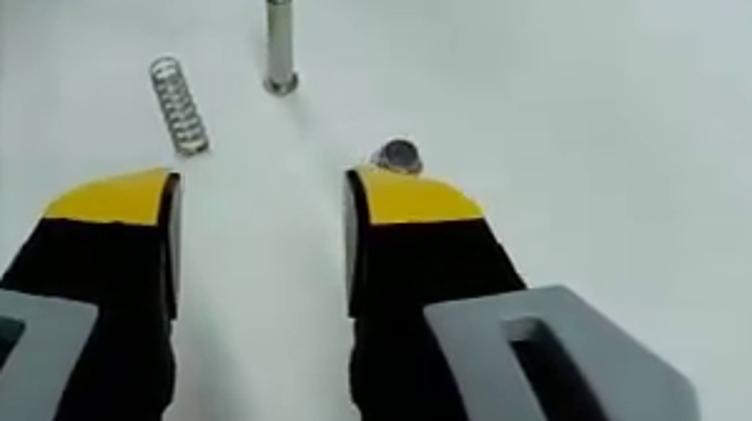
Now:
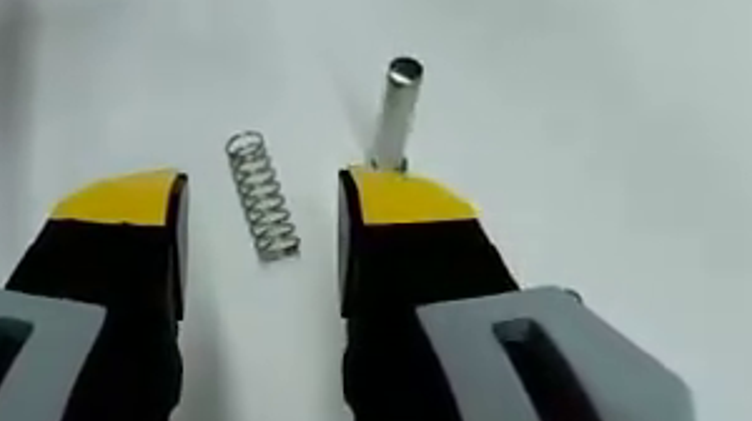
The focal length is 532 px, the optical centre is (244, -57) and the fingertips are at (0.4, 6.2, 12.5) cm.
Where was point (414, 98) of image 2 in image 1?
[290, 14]
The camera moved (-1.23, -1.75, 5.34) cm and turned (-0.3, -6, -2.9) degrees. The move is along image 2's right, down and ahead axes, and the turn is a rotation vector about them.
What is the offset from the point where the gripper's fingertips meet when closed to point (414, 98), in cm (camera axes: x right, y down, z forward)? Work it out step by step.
Match in image 1: (290, 14)
Lens distortion: too large to triangulate
Depth by eye ≈ 16.1 cm
Right of the camera ≈ 5.5 cm
Down from the camera ≈ 5.1 cm
From the fingertips = (right, down, depth) − fingertips = (5.5, 5.1, 16.1) − (0.4, 6.2, 12.5) = (5.1, -1.1, 3.6) cm
Between the fingers? no
